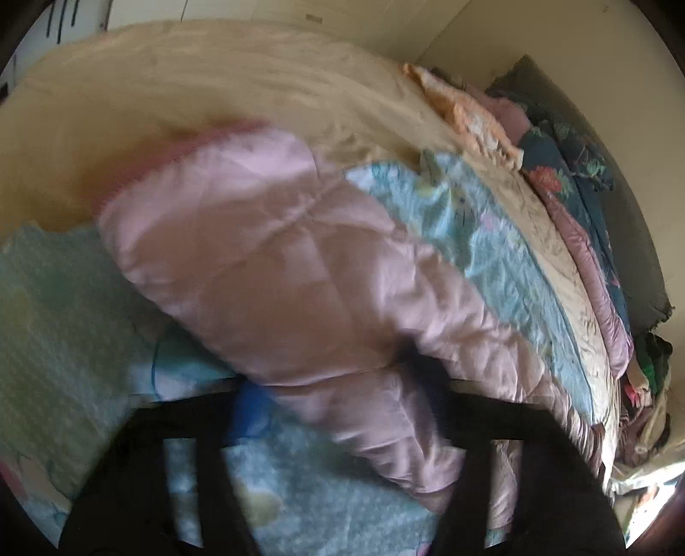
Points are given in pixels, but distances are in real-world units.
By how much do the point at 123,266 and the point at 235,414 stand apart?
0.080m

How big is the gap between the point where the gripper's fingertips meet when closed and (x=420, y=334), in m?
0.042

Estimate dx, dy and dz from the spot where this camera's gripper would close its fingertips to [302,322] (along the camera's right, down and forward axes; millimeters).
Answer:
(-16, -14, -22)

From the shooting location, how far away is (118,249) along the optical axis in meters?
0.087

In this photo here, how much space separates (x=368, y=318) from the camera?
123mm

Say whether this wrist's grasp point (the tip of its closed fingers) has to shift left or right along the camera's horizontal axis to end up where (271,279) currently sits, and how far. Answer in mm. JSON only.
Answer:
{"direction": "left", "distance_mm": 31}

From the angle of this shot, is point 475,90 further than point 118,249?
Yes

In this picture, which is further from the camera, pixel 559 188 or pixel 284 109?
pixel 559 188

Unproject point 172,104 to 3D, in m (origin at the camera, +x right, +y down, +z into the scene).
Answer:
(-0.146, -0.145, 0.158)

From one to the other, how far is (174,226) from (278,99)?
206mm

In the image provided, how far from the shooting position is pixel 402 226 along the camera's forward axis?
7.23 inches

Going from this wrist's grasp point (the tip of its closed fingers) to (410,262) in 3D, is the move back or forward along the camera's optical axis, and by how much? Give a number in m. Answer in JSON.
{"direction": "forward", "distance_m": 0.033}

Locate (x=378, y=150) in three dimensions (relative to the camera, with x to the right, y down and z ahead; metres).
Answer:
(0.040, -0.134, 0.265)

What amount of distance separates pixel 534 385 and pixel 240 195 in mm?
277

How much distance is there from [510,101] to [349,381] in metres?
1.523

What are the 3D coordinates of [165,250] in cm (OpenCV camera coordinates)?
(-7.6, -0.9, 9.6)

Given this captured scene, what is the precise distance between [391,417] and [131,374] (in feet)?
0.377

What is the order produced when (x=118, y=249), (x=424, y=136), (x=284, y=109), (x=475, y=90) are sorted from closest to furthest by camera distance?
(x=118, y=249) < (x=284, y=109) < (x=424, y=136) < (x=475, y=90)

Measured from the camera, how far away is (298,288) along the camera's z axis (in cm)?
11.6

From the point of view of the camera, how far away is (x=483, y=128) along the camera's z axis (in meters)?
0.609

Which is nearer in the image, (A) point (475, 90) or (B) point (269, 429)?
(B) point (269, 429)

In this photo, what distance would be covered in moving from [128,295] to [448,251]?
10.16 inches

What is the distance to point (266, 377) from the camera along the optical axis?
9.5 cm

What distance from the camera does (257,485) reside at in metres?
0.082

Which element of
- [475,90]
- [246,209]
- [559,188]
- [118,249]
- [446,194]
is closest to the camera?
[118,249]

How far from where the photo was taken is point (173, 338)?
0.324 ft

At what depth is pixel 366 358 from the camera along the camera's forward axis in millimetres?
112
